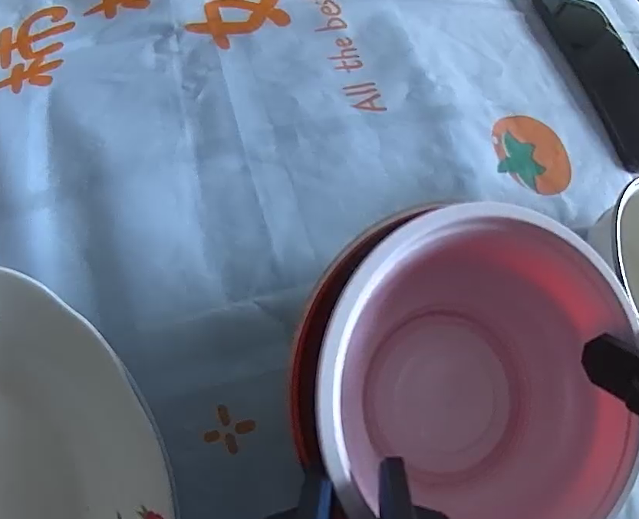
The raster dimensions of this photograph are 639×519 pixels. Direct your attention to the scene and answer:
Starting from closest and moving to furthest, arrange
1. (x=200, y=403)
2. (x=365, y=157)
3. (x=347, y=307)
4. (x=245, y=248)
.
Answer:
(x=347, y=307) → (x=200, y=403) → (x=245, y=248) → (x=365, y=157)

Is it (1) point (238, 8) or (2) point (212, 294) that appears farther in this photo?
(1) point (238, 8)

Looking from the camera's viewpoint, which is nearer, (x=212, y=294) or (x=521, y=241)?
(x=521, y=241)

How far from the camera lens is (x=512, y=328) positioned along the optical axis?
0.164 metres

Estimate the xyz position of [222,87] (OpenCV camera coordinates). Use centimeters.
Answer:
(-5.1, -9.2, 23.2)

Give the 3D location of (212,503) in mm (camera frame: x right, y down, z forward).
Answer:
(-45, 96, 167)

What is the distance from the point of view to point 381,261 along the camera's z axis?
0.413 ft

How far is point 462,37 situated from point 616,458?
0.256 m

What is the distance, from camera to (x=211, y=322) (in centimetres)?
19.2

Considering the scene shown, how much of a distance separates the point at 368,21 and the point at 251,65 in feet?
0.262

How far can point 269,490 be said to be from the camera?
172 mm

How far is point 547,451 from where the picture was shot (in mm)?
147

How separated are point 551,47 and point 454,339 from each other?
0.808ft

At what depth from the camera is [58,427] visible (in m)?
0.151

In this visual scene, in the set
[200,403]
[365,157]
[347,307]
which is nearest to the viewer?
[347,307]

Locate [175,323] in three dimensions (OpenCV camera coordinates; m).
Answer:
(-0.061, 0.025, 0.190)

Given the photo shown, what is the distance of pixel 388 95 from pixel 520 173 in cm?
8.3

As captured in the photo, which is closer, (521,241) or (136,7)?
(521,241)

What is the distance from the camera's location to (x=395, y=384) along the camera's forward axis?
6.44 inches

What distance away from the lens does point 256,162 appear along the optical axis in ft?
0.720

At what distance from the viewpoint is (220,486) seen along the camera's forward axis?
170 millimetres

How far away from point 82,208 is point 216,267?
0.074 m

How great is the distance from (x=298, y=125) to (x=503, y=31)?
170 millimetres
